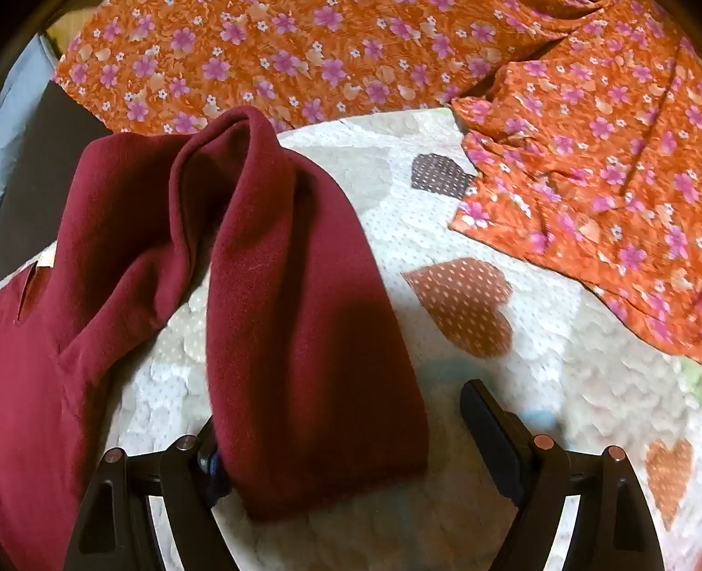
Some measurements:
Input: Could you figure out which of the spot at pixel (302, 100) and the spot at pixel (478, 462) is farther away?
1: the spot at pixel (478, 462)
2: the spot at pixel (302, 100)
Output: 2
Input: Could you estimate how far the spot at pixel (589, 241) is from the camera?
1: 15.8 cm
2: 2.1 cm
3: 4.1 cm
4: 8.0 cm
Output: 1
Input: The spot at pixel (344, 457) — depth?
1: 4.2 cm
2: 9.1 cm
Output: 2
Input: what is distance between the spot at pixel (478, 462) and the spot at pixel (129, 250)
1: 44.5 cm
2: 21.3 cm
Output: 2
Input: Guess how far the spot at pixel (129, 250) is from the lens.
1: 8.6 cm
2: 5.7 cm
3: 13.1 cm
Output: 3
